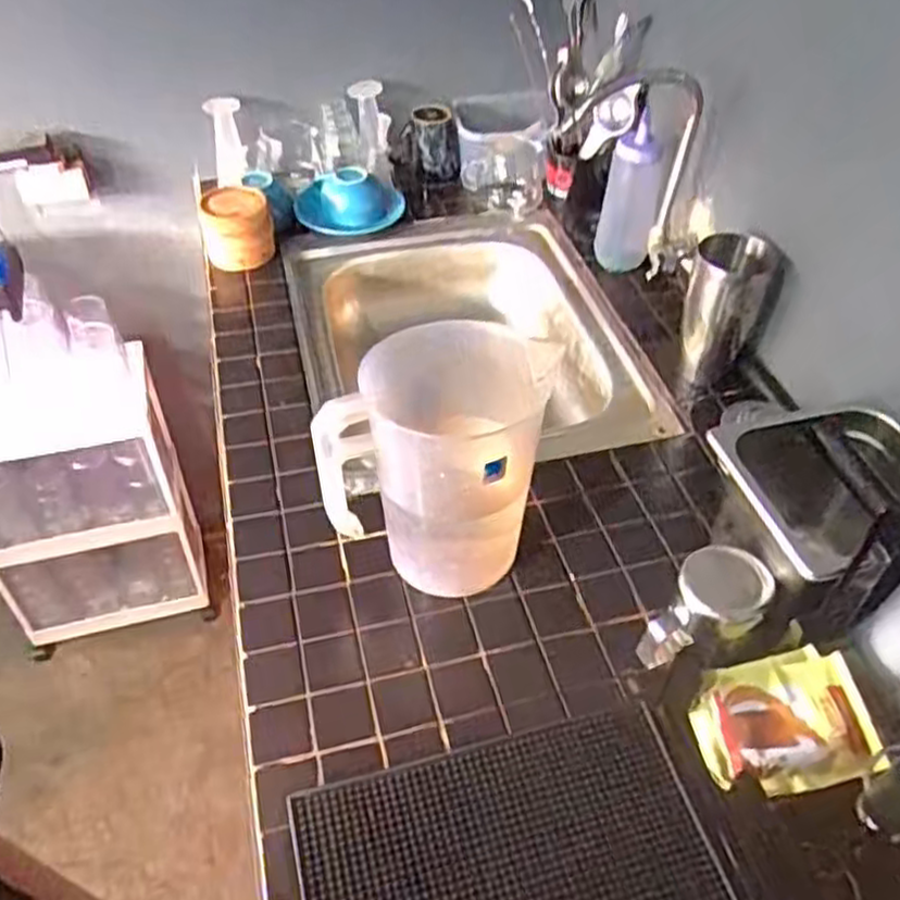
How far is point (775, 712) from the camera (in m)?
0.58
